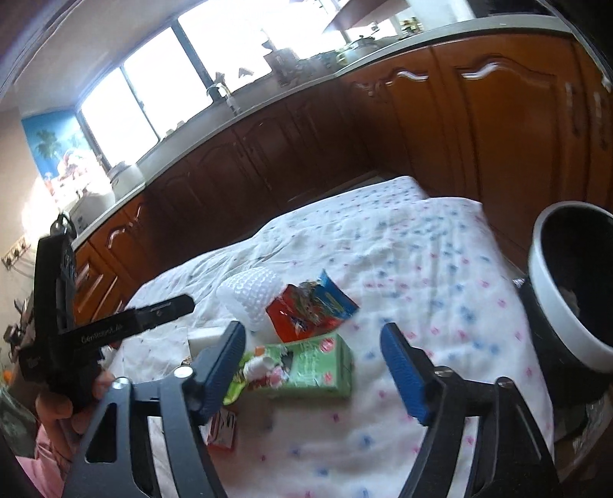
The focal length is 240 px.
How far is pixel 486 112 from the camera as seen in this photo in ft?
1.257

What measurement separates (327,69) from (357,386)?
1923 millimetres

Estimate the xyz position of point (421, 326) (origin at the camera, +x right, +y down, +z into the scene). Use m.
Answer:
(0.096, 0.055, 0.184)

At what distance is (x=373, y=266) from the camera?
0.262 m

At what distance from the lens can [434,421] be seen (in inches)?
2.06

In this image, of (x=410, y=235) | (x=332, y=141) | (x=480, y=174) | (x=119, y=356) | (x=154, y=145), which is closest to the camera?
(x=410, y=235)

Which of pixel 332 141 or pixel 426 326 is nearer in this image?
pixel 426 326

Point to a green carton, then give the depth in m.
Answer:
(317,366), 0.171 m

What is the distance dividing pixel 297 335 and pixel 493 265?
0.209 metres

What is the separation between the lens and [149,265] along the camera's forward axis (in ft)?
3.534

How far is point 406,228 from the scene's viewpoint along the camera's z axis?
0.284 metres

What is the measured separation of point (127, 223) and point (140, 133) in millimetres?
1311

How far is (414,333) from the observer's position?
182 millimetres

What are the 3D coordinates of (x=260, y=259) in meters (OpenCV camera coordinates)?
(-0.081, -0.005, 0.379)

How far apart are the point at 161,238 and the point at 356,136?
141.4 cm

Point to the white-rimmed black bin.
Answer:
[571,283]

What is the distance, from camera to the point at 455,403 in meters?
0.054

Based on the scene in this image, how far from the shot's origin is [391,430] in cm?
13.2

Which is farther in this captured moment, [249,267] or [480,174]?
[480,174]
